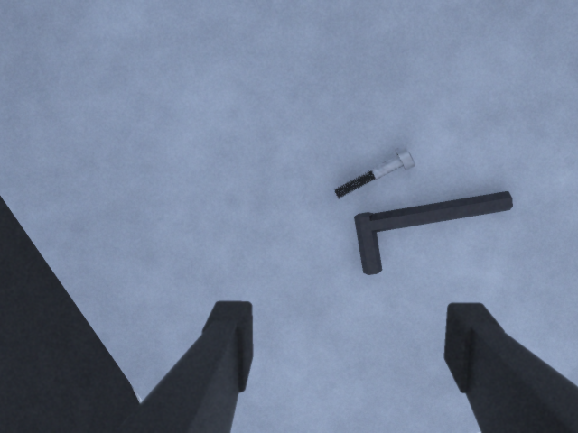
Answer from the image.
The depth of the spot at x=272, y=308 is 0.283 metres.
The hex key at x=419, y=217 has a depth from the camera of 0.257 metres.
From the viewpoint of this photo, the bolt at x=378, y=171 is 0.253 metres away.
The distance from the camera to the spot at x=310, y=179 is 0.265 metres.
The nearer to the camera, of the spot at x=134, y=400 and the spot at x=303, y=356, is the spot at x=303, y=356.
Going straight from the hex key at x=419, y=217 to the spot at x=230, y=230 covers 0.093 metres.
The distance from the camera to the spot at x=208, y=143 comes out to 0.264 metres.
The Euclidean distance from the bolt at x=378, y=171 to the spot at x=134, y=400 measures 0.829 metres.
